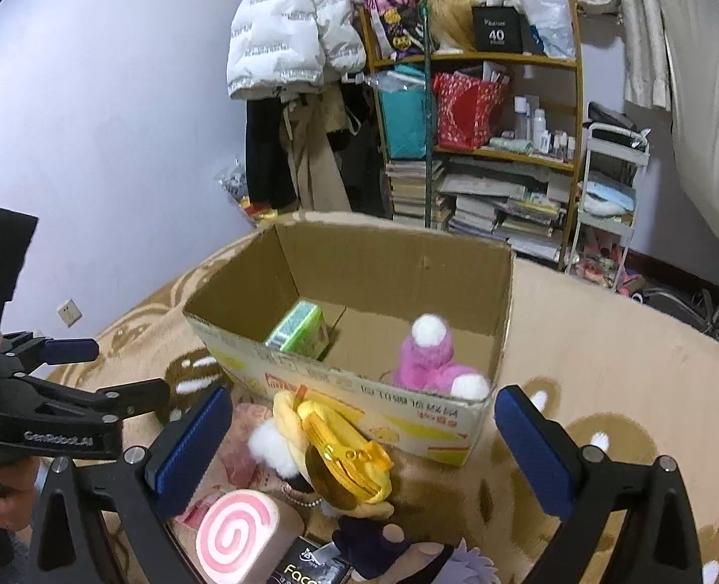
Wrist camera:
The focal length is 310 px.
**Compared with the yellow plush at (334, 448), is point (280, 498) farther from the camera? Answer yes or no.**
yes

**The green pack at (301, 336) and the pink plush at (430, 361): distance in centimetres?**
about 13.4 cm

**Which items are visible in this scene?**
A cardboard box, plush toys, a swirl-patterned cushion, a green pack, hanging clothes, a loaded shelf and black gripper parts are visible.

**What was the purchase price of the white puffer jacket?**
The photo cannot show this.

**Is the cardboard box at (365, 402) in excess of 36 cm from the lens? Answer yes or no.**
no

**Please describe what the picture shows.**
The picture shows black gripper jaws with blue pads in front of an open cardboard box and assorted soft toys on a patterned brown blanket, with coats and cluttered shelves behind.

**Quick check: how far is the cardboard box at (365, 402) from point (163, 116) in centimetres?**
about 129.4 cm

